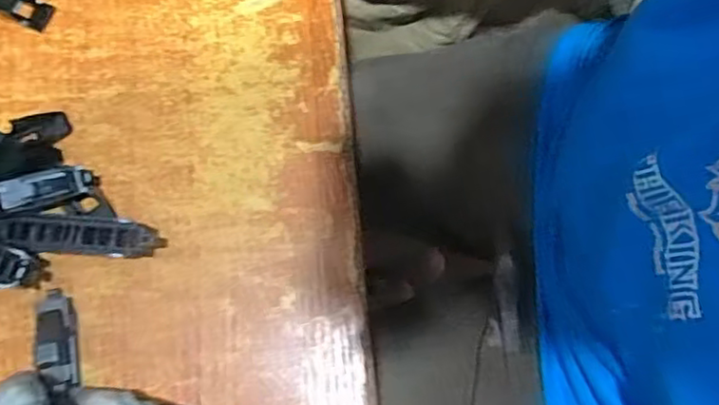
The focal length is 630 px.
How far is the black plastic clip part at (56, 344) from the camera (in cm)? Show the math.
Edges: (54, 289), (59, 386)
Physical span ≈ 5.0 cm
Span in the image = √((59 − 54)² + (386 − 289)²) = 97 px
Distance from the camera = focal length × physical span ÷ span in the image = 630 × 5.0 ÷ 97 = 32.5 cm
